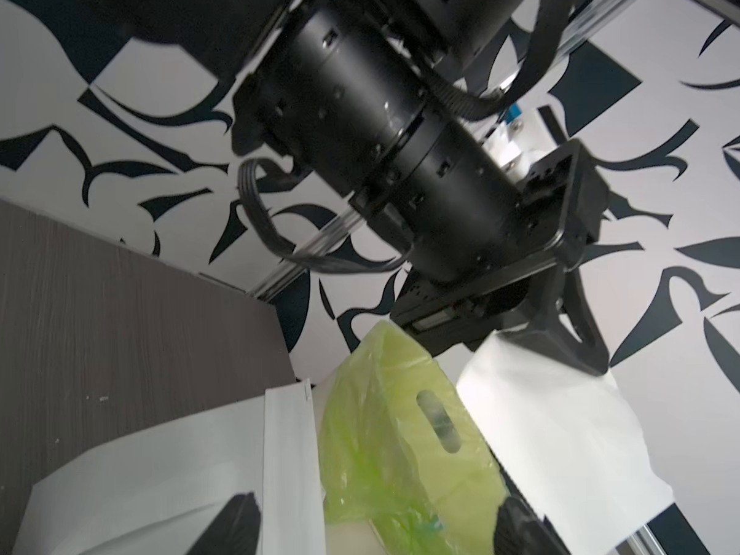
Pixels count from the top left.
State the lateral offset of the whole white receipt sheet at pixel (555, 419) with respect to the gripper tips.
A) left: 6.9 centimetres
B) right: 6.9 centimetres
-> B)
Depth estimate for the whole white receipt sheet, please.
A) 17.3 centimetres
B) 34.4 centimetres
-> A)
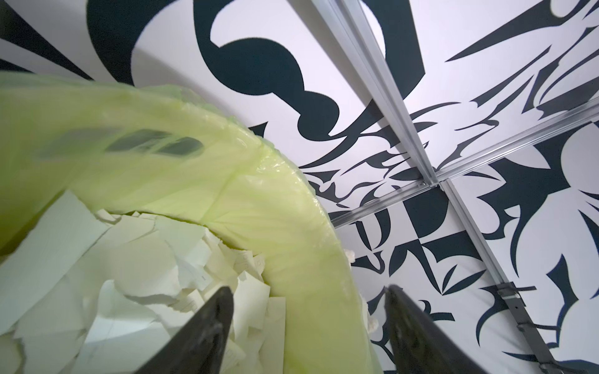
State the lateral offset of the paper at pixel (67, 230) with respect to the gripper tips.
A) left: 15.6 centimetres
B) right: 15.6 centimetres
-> A)
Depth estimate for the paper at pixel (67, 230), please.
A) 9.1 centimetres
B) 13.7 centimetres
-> B)
